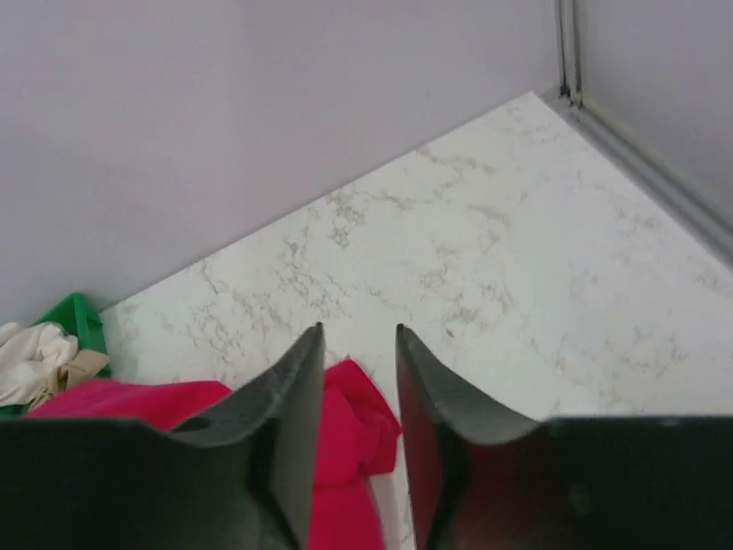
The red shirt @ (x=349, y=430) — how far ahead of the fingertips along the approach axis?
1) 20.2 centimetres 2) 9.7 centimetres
2) 9.7 centimetres
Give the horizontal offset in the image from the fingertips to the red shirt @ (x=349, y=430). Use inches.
0.5 inches to the left
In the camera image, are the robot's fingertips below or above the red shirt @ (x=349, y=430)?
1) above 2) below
1) above
